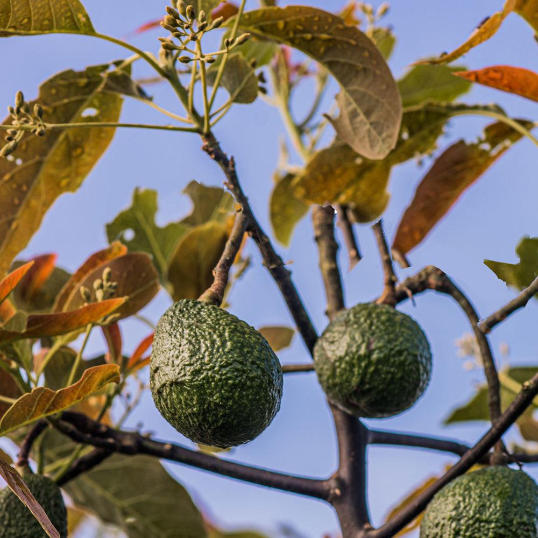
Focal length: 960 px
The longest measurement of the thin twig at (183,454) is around 180 mm.
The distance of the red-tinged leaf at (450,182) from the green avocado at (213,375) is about 311 mm.
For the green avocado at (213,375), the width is 81 mm.
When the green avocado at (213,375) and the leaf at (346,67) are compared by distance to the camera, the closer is the green avocado.
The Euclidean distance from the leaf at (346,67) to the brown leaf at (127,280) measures 200 mm.
